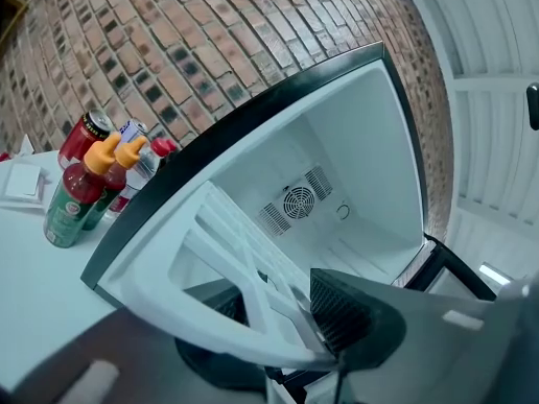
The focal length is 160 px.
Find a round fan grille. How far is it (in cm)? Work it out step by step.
Location: (299, 200)
Opposite edges: (283, 203), (313, 203)
Apparent span = 313 - 283 = 30 px
Real span ≈ 7.6 cm
Distance from the camera = focal length × real span / apparent span = 160 × 7.6 / 30 = 40.5 cm
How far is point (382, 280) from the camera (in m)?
0.285
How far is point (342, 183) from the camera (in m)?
0.410
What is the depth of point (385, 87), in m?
0.150
